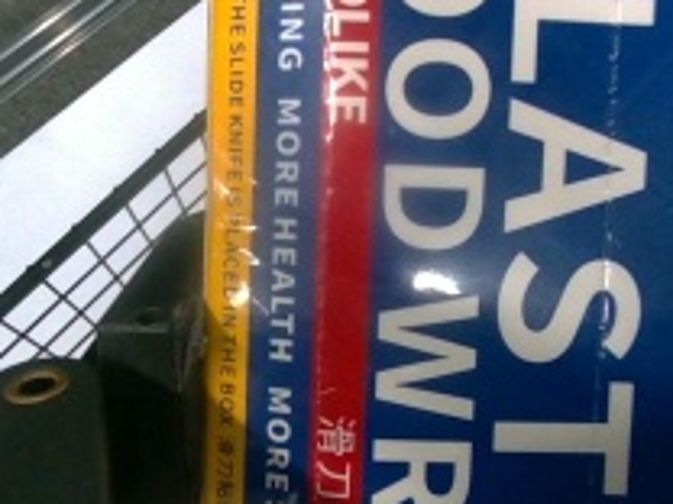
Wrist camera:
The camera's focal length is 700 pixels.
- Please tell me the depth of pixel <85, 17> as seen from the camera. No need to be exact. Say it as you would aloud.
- Forty-four inches.
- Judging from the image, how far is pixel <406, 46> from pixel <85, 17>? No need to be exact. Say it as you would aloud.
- Forty-six inches.
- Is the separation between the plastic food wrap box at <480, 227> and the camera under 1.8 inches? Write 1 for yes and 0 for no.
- 0
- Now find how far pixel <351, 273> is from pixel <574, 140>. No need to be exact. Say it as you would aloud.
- One inch.
